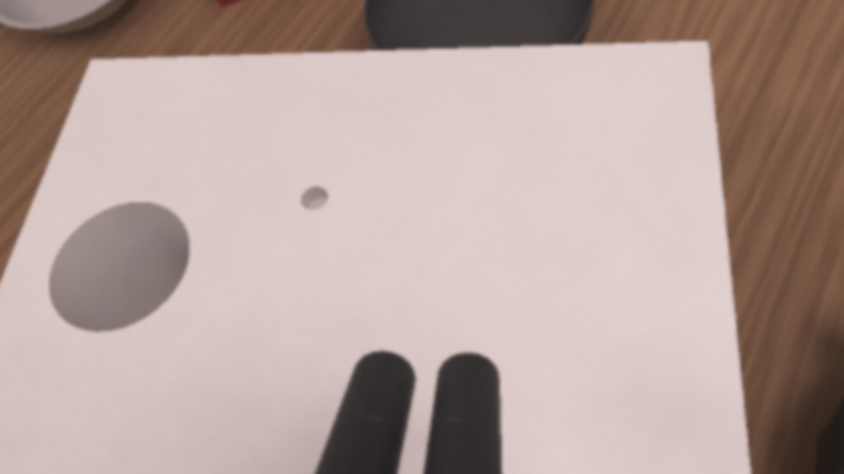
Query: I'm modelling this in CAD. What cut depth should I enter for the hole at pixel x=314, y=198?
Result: 0.6 cm.
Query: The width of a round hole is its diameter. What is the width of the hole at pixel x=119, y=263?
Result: 4.4 cm.
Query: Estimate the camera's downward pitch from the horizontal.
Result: 58 degrees.
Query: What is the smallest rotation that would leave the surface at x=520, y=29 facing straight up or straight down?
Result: 0 degrees.
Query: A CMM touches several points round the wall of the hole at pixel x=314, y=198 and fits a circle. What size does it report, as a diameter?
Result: 0.9 cm.
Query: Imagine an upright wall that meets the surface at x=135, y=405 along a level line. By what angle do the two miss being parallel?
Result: 90 degrees.
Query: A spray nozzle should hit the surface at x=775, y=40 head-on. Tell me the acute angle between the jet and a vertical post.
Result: 0 degrees.
